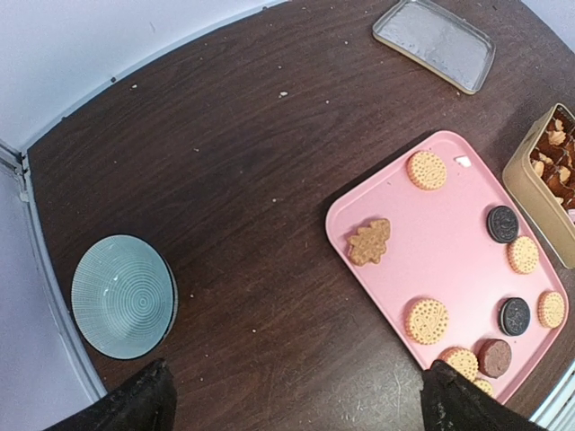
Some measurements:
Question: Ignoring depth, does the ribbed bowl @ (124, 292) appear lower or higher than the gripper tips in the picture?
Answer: higher

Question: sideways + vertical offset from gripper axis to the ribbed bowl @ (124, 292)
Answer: 17.3 cm to the left, then 8.3 cm down

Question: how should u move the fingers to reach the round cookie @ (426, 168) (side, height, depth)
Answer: 14.4 cm to the right, then 1.4 cm up, then 25.4 cm forward

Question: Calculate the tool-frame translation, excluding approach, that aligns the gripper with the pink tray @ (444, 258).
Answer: 15.8 cm to the right, then 7.0 cm down

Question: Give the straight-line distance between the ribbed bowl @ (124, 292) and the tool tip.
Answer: approximately 24.2 cm

